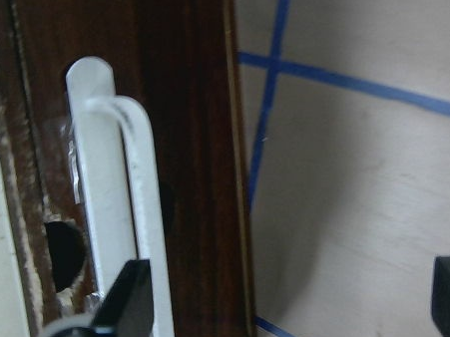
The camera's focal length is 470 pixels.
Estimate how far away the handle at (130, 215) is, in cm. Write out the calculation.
Actual size ≈ 3.9 cm
Endpoints: (88, 222), (160, 211)
Apparent size = sqrt((160 - 88)^2 + (222 - 211)^2) = 73 px
Depth = focal length * actual size / apparent size = 470 * 3.9 / 73 = 25.1 cm
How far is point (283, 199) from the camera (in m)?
0.388
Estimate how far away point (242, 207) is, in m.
0.396
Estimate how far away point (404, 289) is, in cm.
35.3
